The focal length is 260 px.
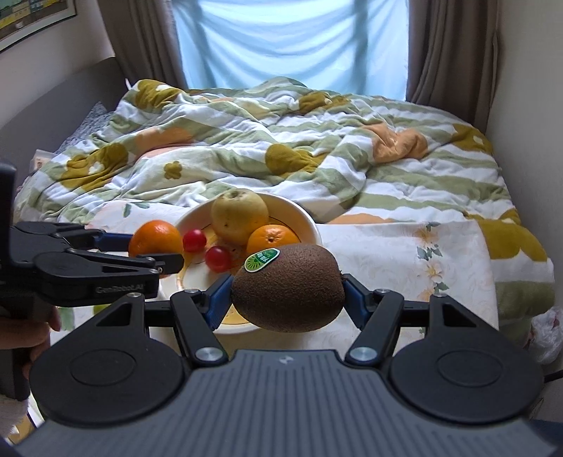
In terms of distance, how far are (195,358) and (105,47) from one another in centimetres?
188.4

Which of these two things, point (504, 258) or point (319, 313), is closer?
point (319, 313)

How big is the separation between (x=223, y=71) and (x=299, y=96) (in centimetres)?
63.0

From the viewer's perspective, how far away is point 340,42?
1115 mm

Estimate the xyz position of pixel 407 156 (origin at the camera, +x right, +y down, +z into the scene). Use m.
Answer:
(0.380, -0.183, 0.736)

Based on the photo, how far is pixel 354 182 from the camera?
0.637 metres

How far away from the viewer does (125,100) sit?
0.954 metres

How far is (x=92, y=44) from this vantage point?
39.30 inches

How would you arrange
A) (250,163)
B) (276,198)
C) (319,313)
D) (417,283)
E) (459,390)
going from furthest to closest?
1. (250,163)
2. (276,198)
3. (417,283)
4. (319,313)
5. (459,390)

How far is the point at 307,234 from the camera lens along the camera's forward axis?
0.302 metres

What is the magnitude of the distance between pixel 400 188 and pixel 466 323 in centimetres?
65.7

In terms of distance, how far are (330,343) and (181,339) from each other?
0.208 m

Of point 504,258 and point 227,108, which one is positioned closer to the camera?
point 504,258

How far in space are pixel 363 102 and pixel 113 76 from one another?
1.455 metres

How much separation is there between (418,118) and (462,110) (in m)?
0.396

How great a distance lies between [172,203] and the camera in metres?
0.699

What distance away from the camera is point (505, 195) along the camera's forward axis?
0.558 meters

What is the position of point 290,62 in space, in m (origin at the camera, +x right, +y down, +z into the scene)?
(0.029, -0.838, 1.254)

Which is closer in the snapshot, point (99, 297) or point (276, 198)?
point (99, 297)

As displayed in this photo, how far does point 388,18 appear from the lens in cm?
95.0

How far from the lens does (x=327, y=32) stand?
1092mm

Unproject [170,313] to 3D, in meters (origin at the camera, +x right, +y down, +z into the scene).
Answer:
(-0.041, 0.035, 0.083)

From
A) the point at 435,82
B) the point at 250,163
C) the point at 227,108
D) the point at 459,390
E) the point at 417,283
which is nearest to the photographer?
the point at 459,390
